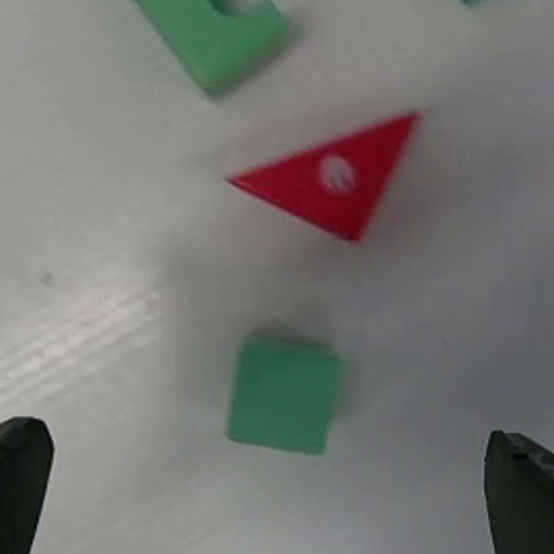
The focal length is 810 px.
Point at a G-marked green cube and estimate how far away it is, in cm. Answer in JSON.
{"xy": [286, 382], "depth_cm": 23.7}
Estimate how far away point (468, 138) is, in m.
0.255
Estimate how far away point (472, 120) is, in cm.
25.4
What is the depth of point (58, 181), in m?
0.255
